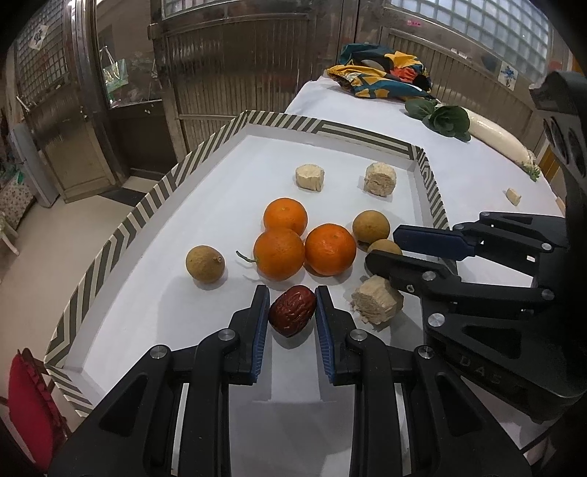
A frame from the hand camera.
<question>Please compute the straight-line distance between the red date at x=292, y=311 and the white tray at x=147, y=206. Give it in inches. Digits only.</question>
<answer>5.2</answer>
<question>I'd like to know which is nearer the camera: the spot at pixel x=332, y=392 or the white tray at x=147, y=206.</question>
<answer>spot at pixel x=332, y=392</answer>
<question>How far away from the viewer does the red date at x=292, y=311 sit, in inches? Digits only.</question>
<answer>4.2</answer>
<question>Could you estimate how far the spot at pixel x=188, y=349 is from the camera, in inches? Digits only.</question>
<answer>2.8</answer>
